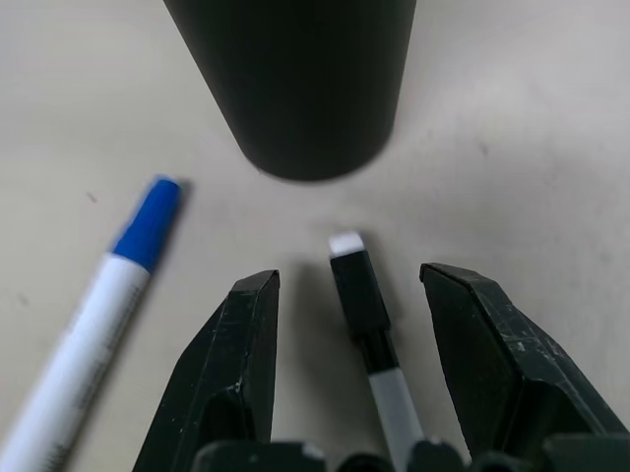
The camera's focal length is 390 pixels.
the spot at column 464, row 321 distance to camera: 8.0 cm
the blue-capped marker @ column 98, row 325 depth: 11.3 cm
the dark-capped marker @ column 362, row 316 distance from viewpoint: 11.0 cm
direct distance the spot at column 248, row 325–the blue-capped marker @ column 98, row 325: 6.6 cm
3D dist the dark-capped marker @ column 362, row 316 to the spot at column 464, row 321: 3.5 cm
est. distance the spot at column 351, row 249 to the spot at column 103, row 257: 8.5 cm
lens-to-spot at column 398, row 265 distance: 12.3 cm
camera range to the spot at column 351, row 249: 12.1 cm
